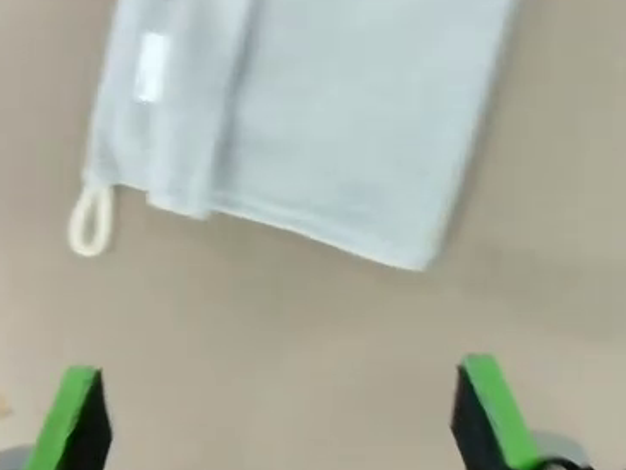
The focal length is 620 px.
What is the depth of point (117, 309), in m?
0.310
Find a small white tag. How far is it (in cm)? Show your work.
Position in the image: (155, 43)
Edges: (147, 102), (157, 33)
Span in the image = √((157 - 147)² + (102 - 33)²) = 70 px
Real span ≈ 3.2 cm
Distance = focal length × real span / span in the image = 620 × 3.2 / 70 = 28.3 cm
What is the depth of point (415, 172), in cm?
27.0
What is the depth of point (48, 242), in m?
0.307
